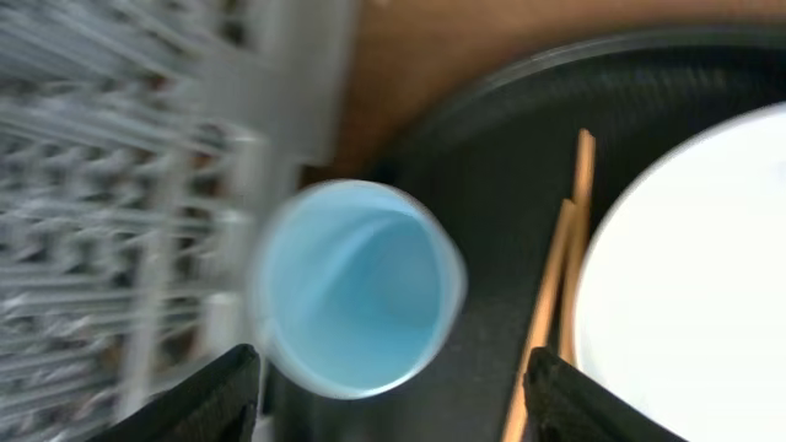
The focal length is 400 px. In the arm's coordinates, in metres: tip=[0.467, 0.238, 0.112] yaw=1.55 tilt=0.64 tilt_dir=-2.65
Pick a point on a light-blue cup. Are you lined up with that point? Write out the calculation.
Light-blue cup: at (357, 289)
Spot straight below the gripper: (470, 314)
Gap right in the image ≈ -0.043 m
Gap up in the image ≈ 0.014 m
Image right, in the arm's axes = (cos(yaw), sin(yaw)) = (cos(1.55), sin(1.55)) = (0.021, 1.000)
Image up, in the arm's axes = (-sin(yaw), cos(yaw)) = (-1.000, 0.021)
Move = gap right × image right + gap up × image up = -0.043 × (0.021, 1.000) + 0.014 × (-1.000, 0.021) = (-0.015, -0.043) m
New position = tip + move = (0.467, 0.238) + (-0.015, -0.043) = (0.452, 0.195) m
Distance to move = √((-0.015)² + (-0.043)²) = 0.046 m
Lined up (within 0.02 m)? 0.046 ≥ 0.02, so no
